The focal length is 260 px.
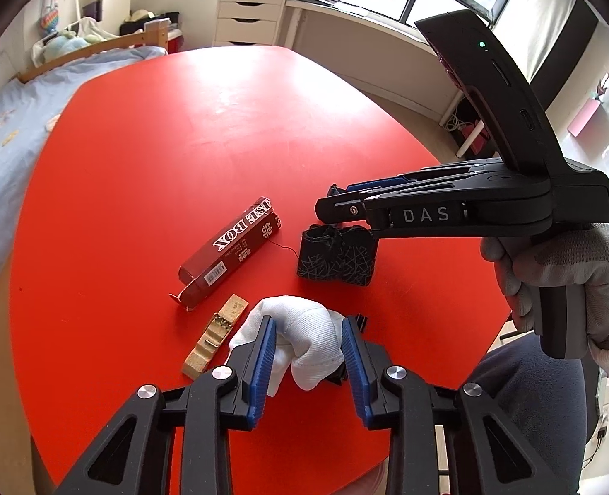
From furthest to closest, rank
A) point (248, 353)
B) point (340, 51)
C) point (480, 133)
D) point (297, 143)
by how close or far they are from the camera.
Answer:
point (340, 51)
point (480, 133)
point (297, 143)
point (248, 353)

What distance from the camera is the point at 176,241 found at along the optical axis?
16.9cm

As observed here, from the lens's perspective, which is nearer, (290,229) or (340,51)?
(290,229)

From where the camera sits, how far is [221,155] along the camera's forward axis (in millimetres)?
227

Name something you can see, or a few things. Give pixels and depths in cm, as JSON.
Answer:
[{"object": "crumpled white tissue wad", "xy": [301, 334], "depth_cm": 11.0}, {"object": "round red table", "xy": [148, 139], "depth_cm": 22.4}]

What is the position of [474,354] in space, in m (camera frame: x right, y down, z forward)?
(0.145, 0.089, 0.168)

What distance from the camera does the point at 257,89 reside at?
326 mm

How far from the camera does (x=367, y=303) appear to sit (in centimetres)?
17.5

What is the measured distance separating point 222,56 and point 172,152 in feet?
1.209

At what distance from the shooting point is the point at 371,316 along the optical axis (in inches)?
6.68

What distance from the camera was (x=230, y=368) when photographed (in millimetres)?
76

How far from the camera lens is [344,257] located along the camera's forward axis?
161 mm

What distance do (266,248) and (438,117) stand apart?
2183 mm

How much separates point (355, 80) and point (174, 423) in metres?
2.091

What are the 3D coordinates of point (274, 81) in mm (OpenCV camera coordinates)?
(-50, -273, 353)

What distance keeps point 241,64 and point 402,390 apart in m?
0.532

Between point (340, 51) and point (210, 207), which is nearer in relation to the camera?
point (210, 207)

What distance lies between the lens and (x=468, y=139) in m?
1.336
